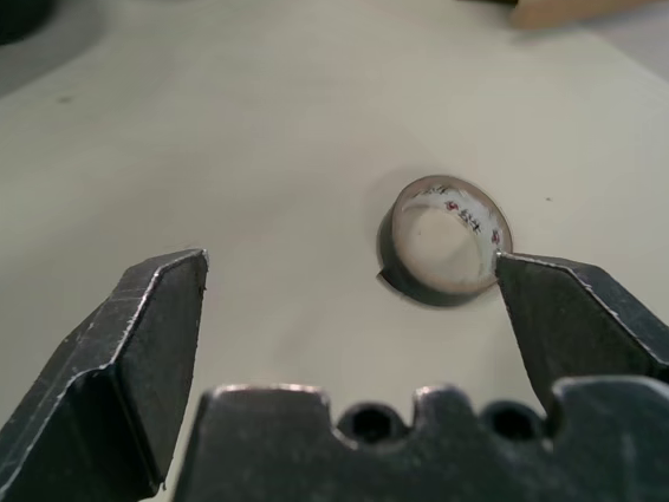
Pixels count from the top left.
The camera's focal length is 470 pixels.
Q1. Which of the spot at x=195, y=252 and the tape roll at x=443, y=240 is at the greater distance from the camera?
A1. My answer is the tape roll at x=443, y=240.

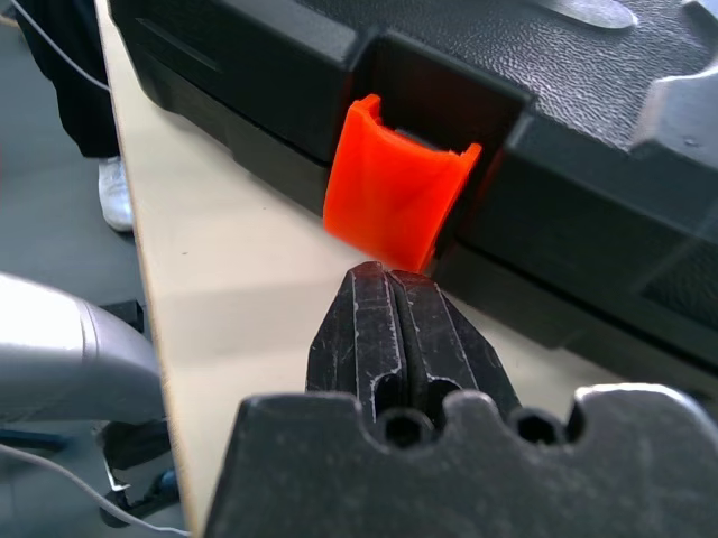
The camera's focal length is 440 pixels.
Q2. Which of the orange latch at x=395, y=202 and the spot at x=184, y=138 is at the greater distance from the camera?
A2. My answer is the spot at x=184, y=138.

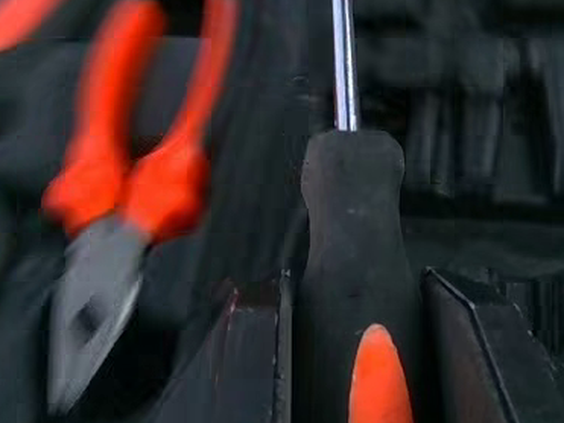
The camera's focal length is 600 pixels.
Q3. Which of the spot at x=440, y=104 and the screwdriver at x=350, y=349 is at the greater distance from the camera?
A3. My answer is the spot at x=440, y=104.

